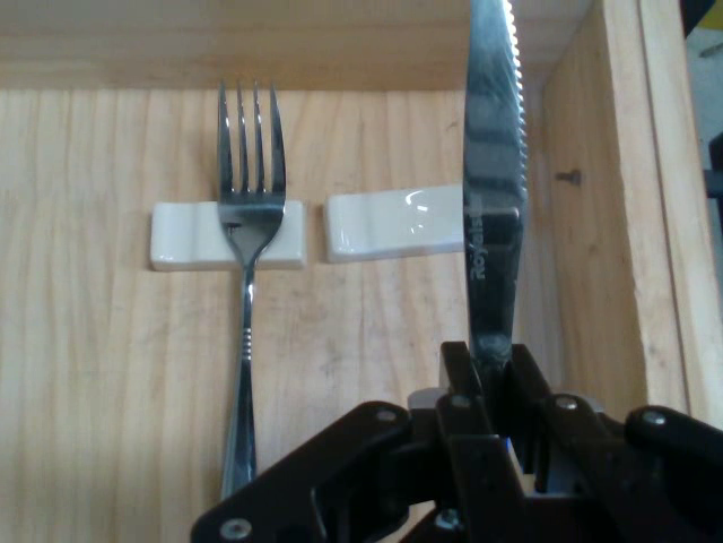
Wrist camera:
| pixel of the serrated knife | (494, 192) |
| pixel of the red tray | Not in frame |
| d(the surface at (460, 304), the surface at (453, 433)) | 0.227 meters |
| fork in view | Yes |
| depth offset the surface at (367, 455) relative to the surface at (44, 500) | -0.195 meters |
